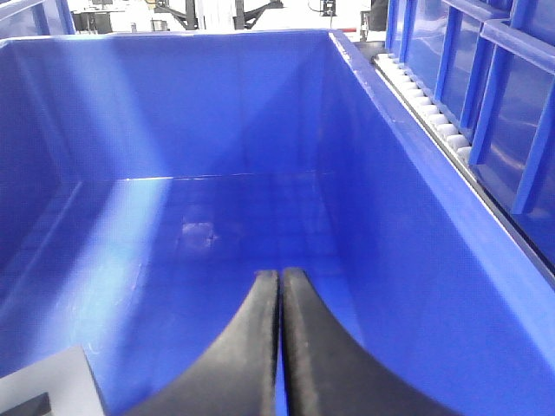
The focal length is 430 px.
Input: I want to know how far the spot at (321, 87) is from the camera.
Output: 47.8 centimeters.
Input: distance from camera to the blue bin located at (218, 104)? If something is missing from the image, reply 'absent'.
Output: 48.4 centimeters.
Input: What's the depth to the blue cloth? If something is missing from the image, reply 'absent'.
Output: absent
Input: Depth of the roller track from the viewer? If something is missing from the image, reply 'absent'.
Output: 69.1 centimeters.
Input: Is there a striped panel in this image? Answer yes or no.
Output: No.
